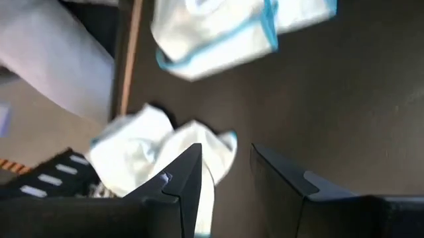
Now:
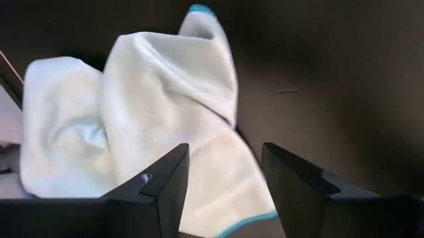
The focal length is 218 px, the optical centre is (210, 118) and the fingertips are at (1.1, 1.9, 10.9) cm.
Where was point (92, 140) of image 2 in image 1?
[147, 155]
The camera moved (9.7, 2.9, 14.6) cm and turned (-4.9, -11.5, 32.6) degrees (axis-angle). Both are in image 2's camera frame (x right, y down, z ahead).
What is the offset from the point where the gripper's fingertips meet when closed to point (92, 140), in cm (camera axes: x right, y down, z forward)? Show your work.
Same point in image 1: (147, 155)
Lens distortion: small
Corrected for the turn = (147, 155) rotated by (4.9, 11.5, -32.6) degrees = (214, 151)
Shift in x = 214 - 92 = 122 px
Pixels from centre = 214 - 210 = 4 px
Depth = (focal length · move right - pixels from centre · move ahead) / shift = (218 · 9.7 - 4 · 14.6) / 122 = (2114.6 - 58.4) / 122 = 2056.2 / 122 = 16.9 cm
Right of the camera = (x - centre x) · depth / focal length = (92 - 210) · 16.9 / 218 = -9.1 cm
Down from the camera = (y - centre y) · depth / focal length = (140 - 118) · 16.9 / 218 = 1.7 cm
Offset = (right, down, depth) - fingertips = (-9.1, 1.7, 16.9) - (1.1, 1.9, 10.9) = (-10.2, -0.2, 6.0) cm
Between the fingers? no
